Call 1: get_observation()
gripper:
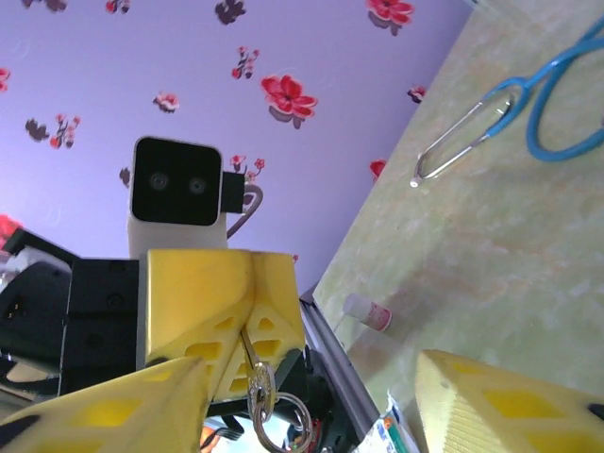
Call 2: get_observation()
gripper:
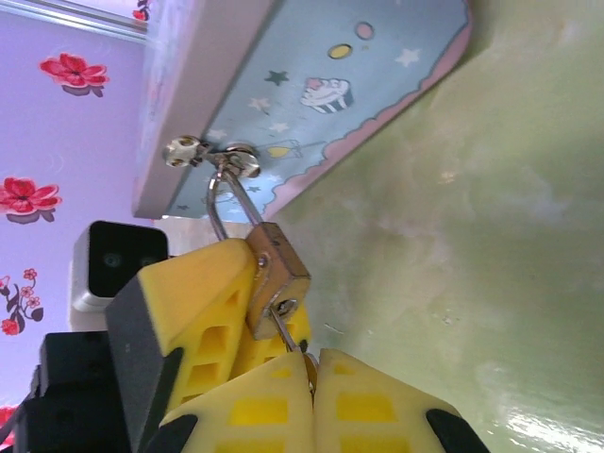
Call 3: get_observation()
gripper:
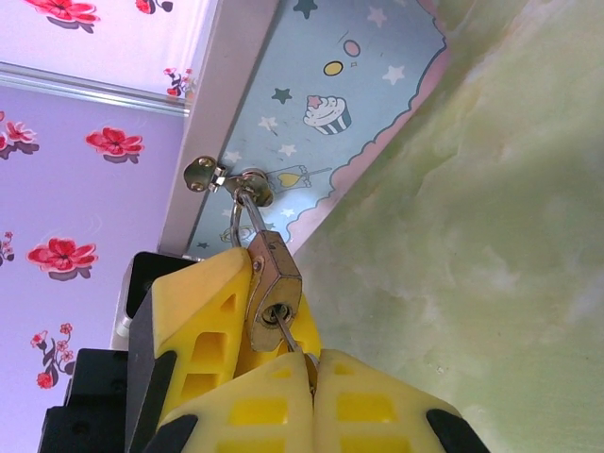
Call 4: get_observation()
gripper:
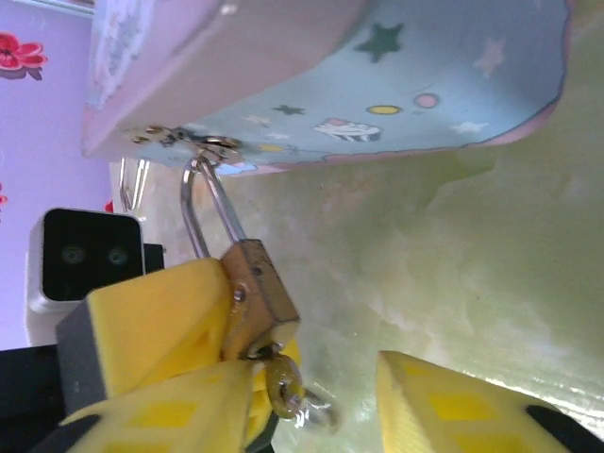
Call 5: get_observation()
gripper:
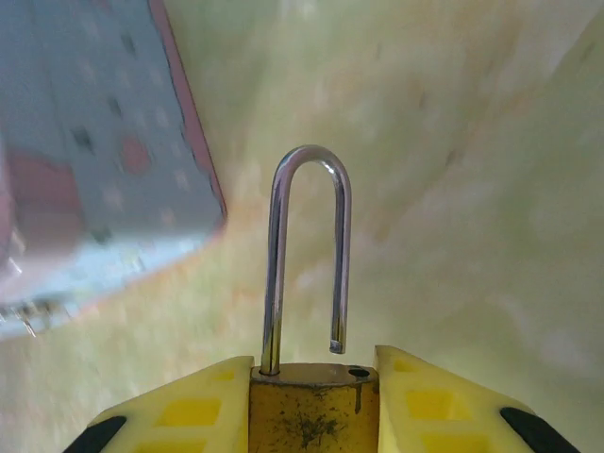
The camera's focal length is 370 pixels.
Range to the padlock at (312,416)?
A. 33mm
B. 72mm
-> B
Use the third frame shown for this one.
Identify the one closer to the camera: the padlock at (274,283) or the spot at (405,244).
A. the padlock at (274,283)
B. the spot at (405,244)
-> A
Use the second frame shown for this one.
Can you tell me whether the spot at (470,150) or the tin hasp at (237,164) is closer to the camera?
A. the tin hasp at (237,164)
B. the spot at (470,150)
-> B
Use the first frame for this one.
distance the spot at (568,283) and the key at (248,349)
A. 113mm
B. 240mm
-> B
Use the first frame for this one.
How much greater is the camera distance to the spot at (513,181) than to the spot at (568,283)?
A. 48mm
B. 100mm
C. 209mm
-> B
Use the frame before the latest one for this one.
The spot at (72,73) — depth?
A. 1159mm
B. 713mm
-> B
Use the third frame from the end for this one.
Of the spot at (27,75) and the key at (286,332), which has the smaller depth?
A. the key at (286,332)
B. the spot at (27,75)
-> A
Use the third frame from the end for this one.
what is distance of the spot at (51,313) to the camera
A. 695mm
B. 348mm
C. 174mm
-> A
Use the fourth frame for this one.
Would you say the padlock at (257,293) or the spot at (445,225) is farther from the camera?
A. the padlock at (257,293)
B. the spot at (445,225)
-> B
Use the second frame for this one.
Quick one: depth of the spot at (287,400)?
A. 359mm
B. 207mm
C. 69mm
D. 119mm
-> C
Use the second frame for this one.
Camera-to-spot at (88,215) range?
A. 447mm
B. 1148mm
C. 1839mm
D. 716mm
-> D
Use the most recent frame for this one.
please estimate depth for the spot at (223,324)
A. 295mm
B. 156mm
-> B
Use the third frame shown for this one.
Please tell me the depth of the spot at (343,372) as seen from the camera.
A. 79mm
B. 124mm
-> A
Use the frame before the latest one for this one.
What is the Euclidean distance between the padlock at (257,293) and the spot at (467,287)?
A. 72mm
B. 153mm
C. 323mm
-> A
